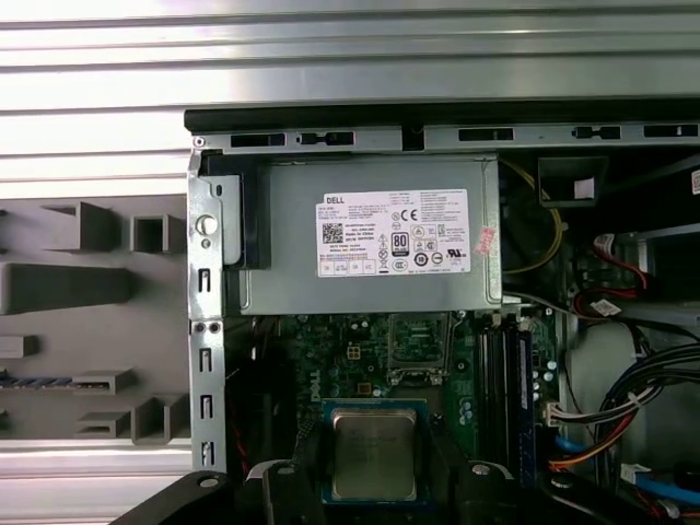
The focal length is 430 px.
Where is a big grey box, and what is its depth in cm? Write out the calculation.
Location: (290, 287)
Opposite edges: (271, 236), (497, 231)
Apparent size = sqrt((497 - 271)^2 + (236 - 231)^2) = 226 px
Physical size ≈ 11.5 cm
Distance from the camera = focal length * physical size / apparent size = 430 * 11.5 / 226 = 21.9 cm
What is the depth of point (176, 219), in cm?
35.1
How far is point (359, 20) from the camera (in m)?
0.38
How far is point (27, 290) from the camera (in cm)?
24.8
